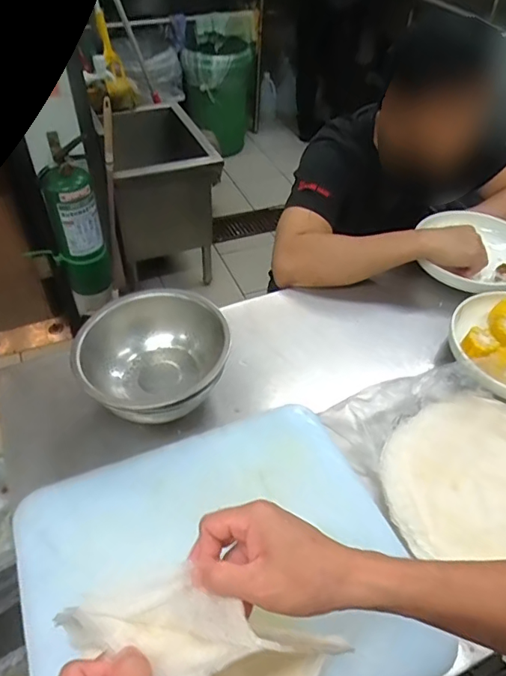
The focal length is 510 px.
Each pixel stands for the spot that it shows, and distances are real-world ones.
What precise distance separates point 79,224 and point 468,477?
49.78 inches

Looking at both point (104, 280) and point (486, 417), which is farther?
point (104, 280)

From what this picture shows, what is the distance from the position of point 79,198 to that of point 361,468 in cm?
115.7

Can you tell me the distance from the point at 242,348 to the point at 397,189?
47.6 cm

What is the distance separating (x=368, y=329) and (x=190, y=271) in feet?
4.515

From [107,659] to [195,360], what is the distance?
1.412ft

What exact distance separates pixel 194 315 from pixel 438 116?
2.062 ft

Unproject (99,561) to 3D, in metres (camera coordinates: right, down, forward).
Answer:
(-0.168, 0.245, 0.556)

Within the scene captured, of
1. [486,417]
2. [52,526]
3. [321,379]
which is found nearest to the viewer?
[52,526]

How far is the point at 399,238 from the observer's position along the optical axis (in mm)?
878

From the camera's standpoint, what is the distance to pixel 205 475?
62.3 centimetres

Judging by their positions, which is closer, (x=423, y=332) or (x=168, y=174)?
(x=423, y=332)

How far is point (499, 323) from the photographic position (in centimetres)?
77.1

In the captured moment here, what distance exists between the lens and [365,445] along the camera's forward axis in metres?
0.666

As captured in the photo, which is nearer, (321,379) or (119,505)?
(119,505)

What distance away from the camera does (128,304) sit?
2.333 feet

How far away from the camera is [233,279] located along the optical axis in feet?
7.276

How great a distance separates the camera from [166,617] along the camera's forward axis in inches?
14.90

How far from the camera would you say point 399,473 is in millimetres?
641

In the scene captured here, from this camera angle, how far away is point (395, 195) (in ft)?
3.276

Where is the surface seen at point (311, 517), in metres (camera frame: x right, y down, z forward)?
(0.069, 0.211, 0.598)

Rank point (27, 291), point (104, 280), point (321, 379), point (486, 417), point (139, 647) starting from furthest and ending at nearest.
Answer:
1. point (27, 291)
2. point (104, 280)
3. point (321, 379)
4. point (486, 417)
5. point (139, 647)

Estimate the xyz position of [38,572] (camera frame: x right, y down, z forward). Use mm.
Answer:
(-228, 248, 539)
